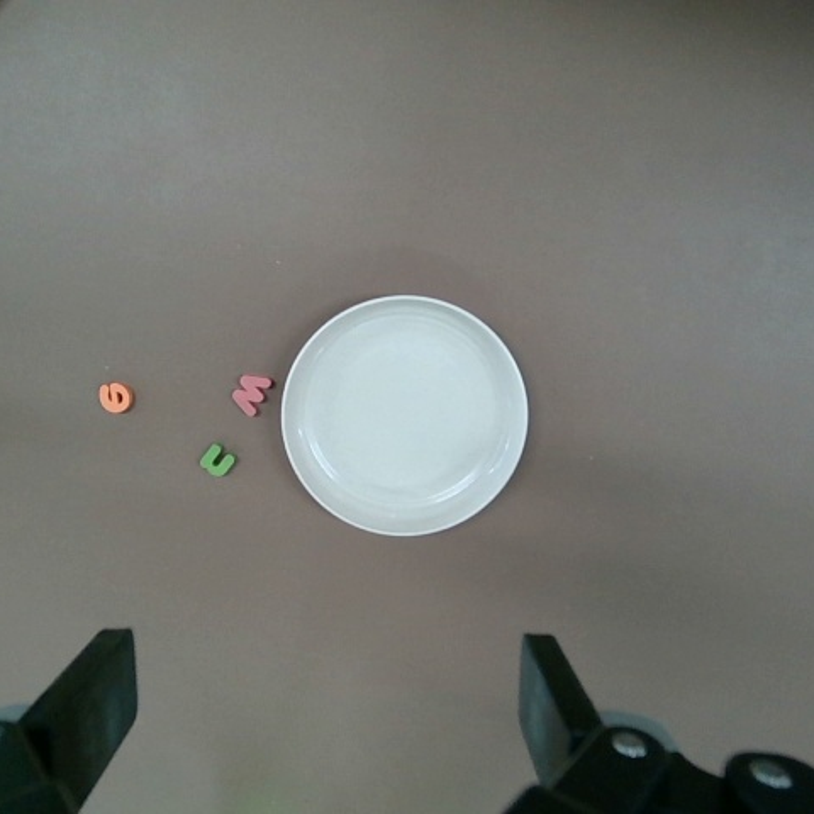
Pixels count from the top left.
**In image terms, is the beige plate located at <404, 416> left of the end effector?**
no

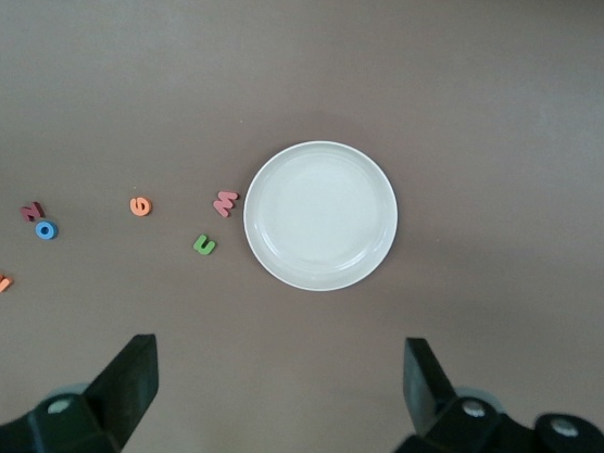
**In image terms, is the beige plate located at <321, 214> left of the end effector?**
no

